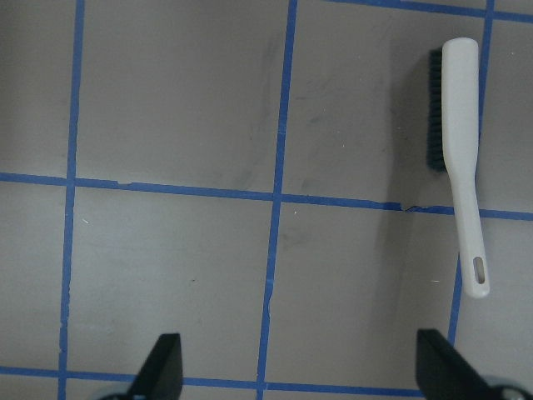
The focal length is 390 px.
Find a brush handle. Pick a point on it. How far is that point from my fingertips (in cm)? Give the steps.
Where the fingertips would meet: at (297, 342), depth ≈ 16.0 cm
Brush handle: at (460, 52), depth ≈ 41.0 cm
Ahead = object depth - fingertip depth = 41.0 - 16.0 = 25.0 cm
Right of the fingertips ≈ 19.0 cm
Down from the fingertips ≈ -21.5 cm
Straight-line distance = sqrt(ahead^2 + right^2 + down^2) = sqrt(25.0^2 + 19.0^2 + (-21.5)^2) = 38.1 cm
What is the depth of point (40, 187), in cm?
45.4
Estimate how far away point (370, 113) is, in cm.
46.3
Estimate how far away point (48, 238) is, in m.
0.459
